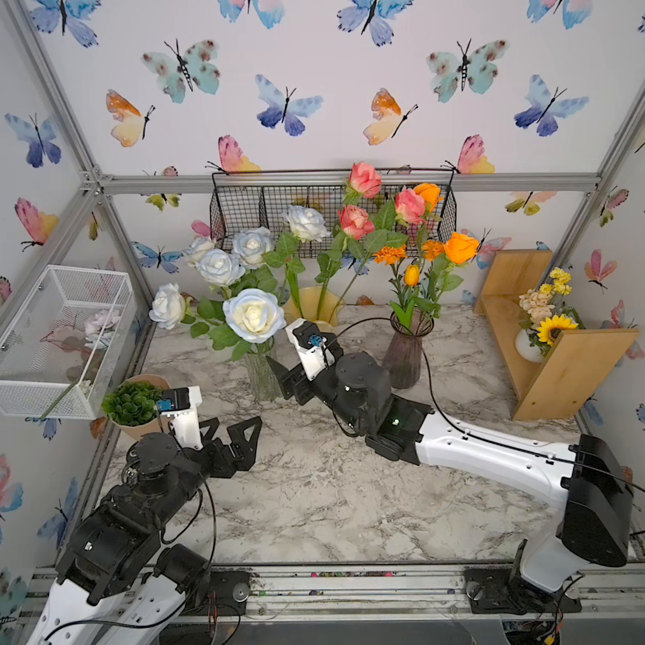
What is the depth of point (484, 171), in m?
0.96
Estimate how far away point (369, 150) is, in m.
0.92
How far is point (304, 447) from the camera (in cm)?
94.5
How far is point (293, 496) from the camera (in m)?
0.87
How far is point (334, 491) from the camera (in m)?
0.88
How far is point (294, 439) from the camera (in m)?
0.96
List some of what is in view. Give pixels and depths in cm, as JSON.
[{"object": "pink rose tall stem", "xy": [365, 178], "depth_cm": 81.0}, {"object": "orange yellow tulip", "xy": [413, 275], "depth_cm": 86.1}, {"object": "white blue rose", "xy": [169, 308], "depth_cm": 71.8}, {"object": "orange marigold flower", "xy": [389, 256], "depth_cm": 84.8}, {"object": "pink rose", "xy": [356, 221], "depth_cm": 81.6}, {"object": "pink rose", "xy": [409, 203], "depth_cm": 78.1}]
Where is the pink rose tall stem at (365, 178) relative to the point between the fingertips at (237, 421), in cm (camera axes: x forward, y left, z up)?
13.2, -22.6, 46.1
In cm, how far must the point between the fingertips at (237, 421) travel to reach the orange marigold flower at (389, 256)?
45.3
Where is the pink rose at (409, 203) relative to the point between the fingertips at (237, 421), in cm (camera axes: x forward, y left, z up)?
10.3, -30.9, 39.9
